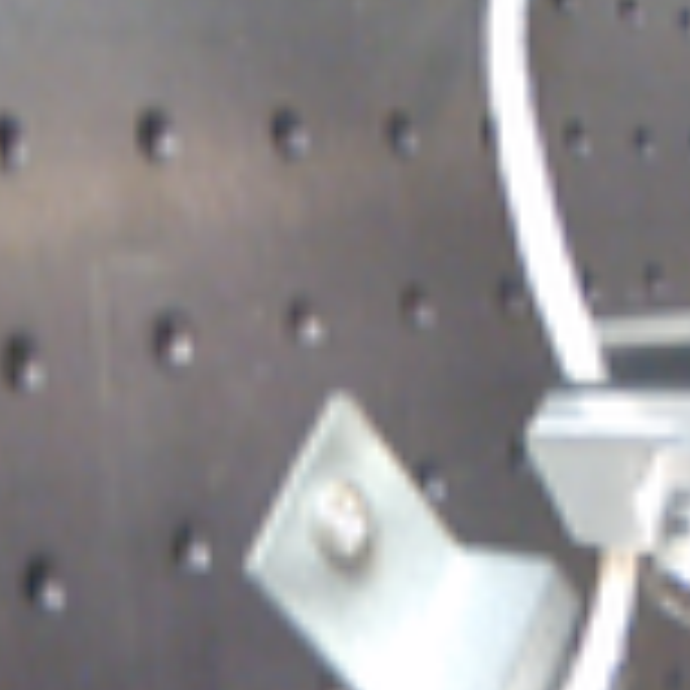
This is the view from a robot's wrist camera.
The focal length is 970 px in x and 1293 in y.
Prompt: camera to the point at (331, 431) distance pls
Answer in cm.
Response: Roughly 16.5 cm from the viewpoint.

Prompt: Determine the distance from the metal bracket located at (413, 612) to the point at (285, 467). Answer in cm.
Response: Somewhere around 3.2 cm.

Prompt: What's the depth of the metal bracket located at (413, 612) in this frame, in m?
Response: Around 0.172 m.

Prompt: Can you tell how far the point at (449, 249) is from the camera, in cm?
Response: Approximately 18.5 cm.

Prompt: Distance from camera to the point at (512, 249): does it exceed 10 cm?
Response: yes

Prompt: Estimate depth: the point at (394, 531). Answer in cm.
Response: 17.1 cm from the camera.

